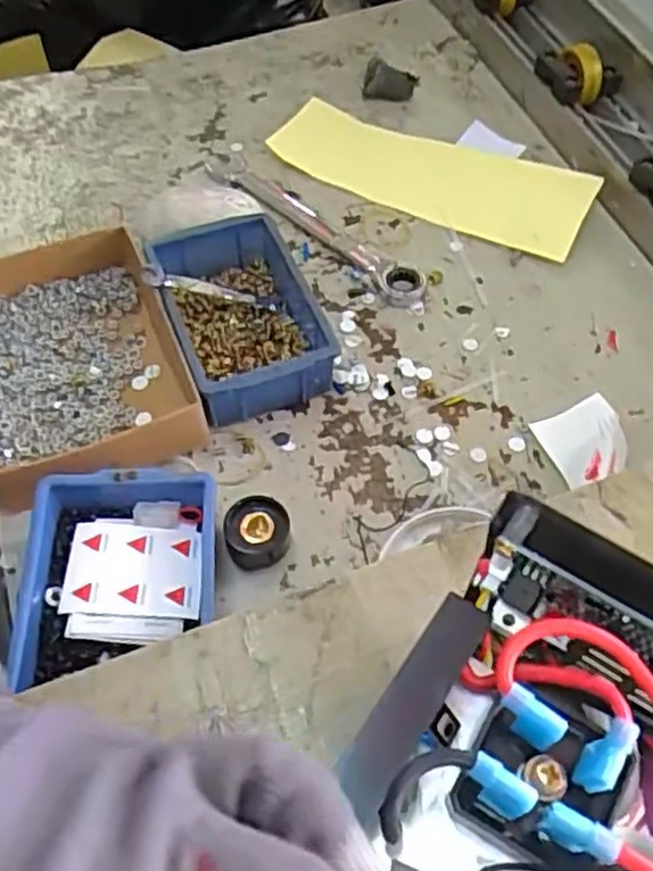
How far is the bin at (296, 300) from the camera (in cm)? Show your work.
Edges: (212, 222), (285, 408)
True span across the view ≈ 13.9 cm
Span in the image = √((285 − 212)² + (408 − 222)²) = 200 px
Focal length ≈ 750 px
Distance from the camera = focal length × true span / span in the image = 750 × 13.9 / 200 = 52.1 cm
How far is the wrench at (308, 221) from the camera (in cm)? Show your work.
Edges: (206, 166), (423, 298)
True span across the view ≈ 20.7 cm
Span in the image = √((423 − 206)² + (298 − 166)²) = 254 px
Distance from the camera = focal length × true span / span in the image = 750 × 20.7 / 254 = 61.1 cm
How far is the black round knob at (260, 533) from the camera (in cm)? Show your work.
Edges: (256, 494), (256, 571)
True span across the view ≈ 4.6 cm
Span in the image = 571 − 494 = 77 px
Distance from the camera = focal length × true span / span in the image = 750 × 4.6 / 77 = 44.8 cm
